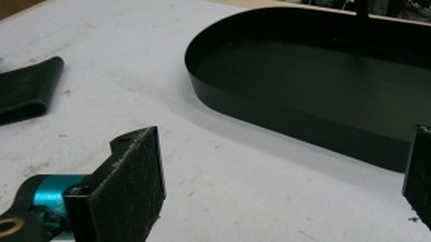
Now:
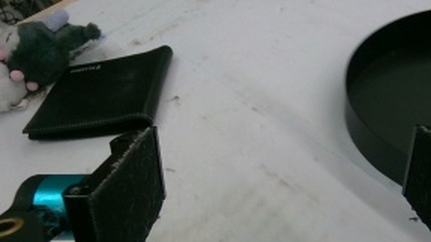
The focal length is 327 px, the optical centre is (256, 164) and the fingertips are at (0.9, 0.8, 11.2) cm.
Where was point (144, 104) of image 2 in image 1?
[39, 94]
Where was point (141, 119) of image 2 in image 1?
[36, 104]
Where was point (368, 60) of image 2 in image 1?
[209, 50]
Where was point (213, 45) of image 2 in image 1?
[99, 55]
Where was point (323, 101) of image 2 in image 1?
[179, 77]
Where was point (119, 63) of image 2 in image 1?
[15, 73]
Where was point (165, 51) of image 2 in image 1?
[57, 61]
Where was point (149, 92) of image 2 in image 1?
[43, 87]
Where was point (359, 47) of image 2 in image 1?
[195, 39]
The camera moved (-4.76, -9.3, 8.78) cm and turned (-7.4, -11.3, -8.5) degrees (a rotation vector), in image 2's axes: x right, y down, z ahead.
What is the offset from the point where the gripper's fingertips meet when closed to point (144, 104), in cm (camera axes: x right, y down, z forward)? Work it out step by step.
Same point in image 1: (39, 94)
Lens distortion: small
Without the rotation = (39, 94) rotated by (7.4, 11.3, 8.5) degrees = (130, 32)
Disparity in y = 32 - 104 = -72 px
Pixels from centre = 32 - 164 = -132 px
Depth = (focal length * move down - pixels from centre * move ahead) / disparity = (327 * (-9.3) - (-132) * 8.78) / (-72) = (-3041.1 - (-1158.96)) / (-72) = -1882.14 / (-72) = 26.1 cm
Right of the camera = (x - centre x) * depth / focal length = (144 - 256) * 26.1 / 327 = -8.9 cm
Down from the camera = (y - centre y) * depth / focal length = (104 - 164) * 26.1 / 327 = -4.8 cm
Offset = (right, down, depth) - fingertips = (-8.9, -4.8, 26.1) - (0.9, 0.8, 11.2) = (-9.8, -5.6, 14.9) cm
If I closed now, would that point be between the fingertips? no
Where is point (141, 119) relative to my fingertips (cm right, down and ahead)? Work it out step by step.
Same point in image 1: (36, 104)
Lens distortion: small
Without the rotation = (36, 104) rotated by (7.4, 11.3, 8.5) degrees = (127, 42)
Disparity in y = 42 - 119 = -77 px
Pixels from centre = 42 - 164 = -122 px
Depth = (focal length * move down - pixels from centre * move ahead) / disparity = (327 * (-9.3) - (-122) * 8.78) / (-77) = (-3041.1 - (-1071.16)) / (-77) = -1969.94 / (-77) = 25.6 cm
Right of the camera = (x - centre x) * depth / focal length = (141 - 256) * 25.6 / 327 = -9.0 cm
Down from the camera = (y - centre y) * depth / focal length = (119 - 164) * 25.6 / 327 = -3.5 cm
Offset = (right, down, depth) - fingertips = (-9.0, -3.5, 25.6) - (0.9, 0.8, 11.2) = (-9.9, -4.3, 14.4) cm
If I closed now, would that point be between the fingertips? no
